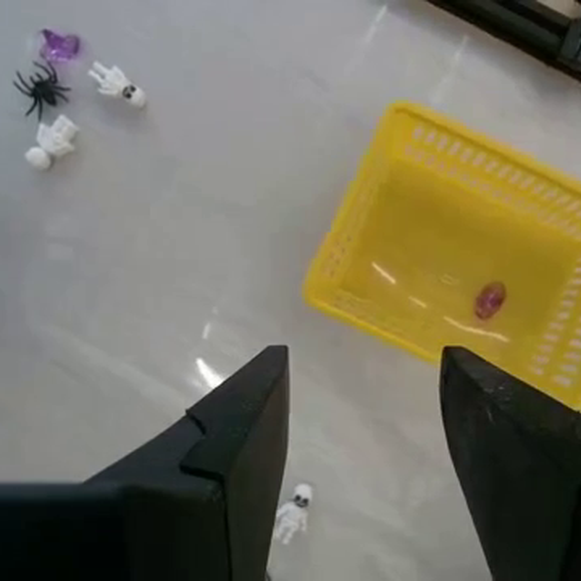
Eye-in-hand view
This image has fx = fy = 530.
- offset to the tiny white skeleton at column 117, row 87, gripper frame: 13.4 cm to the left / 5.9 cm up / 23.0 cm forward
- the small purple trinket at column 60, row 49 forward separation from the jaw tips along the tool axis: 24.8 cm
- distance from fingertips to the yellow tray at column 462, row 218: 22.6 cm
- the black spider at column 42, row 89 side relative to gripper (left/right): Left
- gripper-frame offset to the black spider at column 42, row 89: 18.2 cm to the left / 5.8 cm up / 23.8 cm forward
